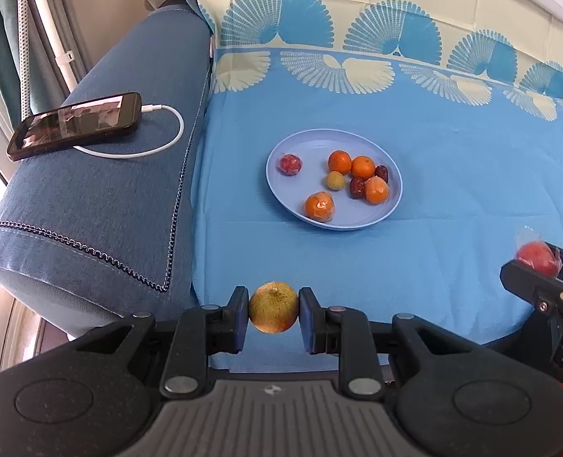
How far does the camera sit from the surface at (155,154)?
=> Estimated at 0.315 m.
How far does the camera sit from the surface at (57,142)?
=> Estimated at 0.251 m.
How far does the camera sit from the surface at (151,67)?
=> Estimated at 0.391 m.
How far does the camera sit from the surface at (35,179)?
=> Estimated at 0.231 m.
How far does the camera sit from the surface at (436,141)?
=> Estimated at 0.519 m.
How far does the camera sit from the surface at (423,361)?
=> Estimated at 0.067 m.
